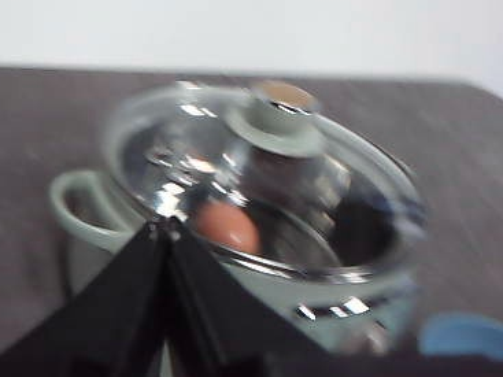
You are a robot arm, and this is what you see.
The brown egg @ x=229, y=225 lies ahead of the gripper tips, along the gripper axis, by 28.5 centimeters.
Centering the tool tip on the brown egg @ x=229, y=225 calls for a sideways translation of 4.9 centimeters right.
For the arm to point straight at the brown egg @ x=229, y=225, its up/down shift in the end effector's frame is 16.9 centimeters down.
